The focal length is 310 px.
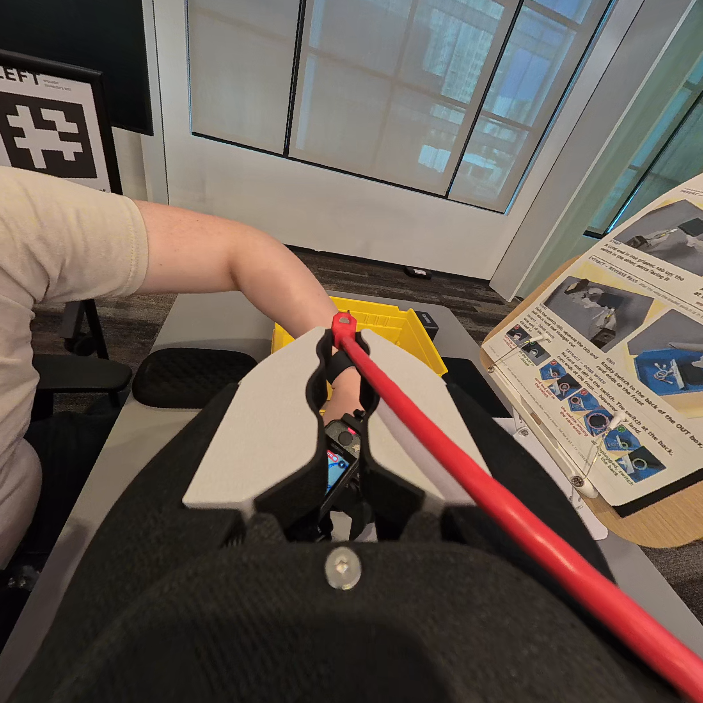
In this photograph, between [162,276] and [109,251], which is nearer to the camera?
[109,251]

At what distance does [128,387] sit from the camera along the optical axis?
4.207 ft

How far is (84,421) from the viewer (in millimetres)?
558

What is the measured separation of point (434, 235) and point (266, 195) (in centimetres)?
166.2

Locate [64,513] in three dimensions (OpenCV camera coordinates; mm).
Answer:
(-426, 240, 463)

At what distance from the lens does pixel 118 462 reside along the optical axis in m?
0.389

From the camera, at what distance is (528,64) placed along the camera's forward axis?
254.1 cm

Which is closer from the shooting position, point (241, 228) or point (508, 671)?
point (508, 671)

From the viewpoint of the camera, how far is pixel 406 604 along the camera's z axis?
0.047 m

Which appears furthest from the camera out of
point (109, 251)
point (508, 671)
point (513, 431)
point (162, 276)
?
point (513, 431)

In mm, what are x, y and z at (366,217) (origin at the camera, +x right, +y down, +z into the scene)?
(138, -1276, 2959)

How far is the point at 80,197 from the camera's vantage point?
1.008ft

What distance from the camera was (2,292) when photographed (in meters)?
0.285

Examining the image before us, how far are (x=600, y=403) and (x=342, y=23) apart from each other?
299.2 cm

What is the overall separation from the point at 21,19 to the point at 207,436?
5.476 feet

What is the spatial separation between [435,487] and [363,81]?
3150mm

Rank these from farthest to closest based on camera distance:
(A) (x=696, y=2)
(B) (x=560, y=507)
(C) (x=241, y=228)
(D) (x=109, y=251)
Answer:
(A) (x=696, y=2)
(C) (x=241, y=228)
(D) (x=109, y=251)
(B) (x=560, y=507)

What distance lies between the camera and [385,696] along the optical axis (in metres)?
0.039

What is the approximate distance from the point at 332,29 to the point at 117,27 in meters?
1.818

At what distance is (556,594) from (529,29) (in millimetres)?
3693

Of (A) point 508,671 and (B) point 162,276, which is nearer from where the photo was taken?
(A) point 508,671

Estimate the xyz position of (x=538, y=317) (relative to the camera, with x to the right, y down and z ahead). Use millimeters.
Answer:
(291, -54, 491)

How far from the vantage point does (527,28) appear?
2.402 meters
